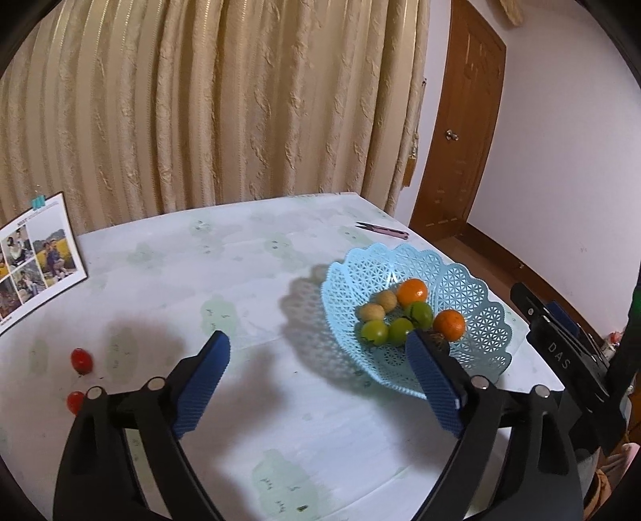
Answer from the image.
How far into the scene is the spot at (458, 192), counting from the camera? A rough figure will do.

182 centimetres

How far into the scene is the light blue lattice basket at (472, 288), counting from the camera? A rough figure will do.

27 centimetres

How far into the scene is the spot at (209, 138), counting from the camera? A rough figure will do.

59 centimetres

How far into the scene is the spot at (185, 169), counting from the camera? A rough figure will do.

66 centimetres

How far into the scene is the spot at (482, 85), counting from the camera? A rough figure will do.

125 centimetres

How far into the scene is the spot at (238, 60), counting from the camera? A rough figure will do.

49 centimetres

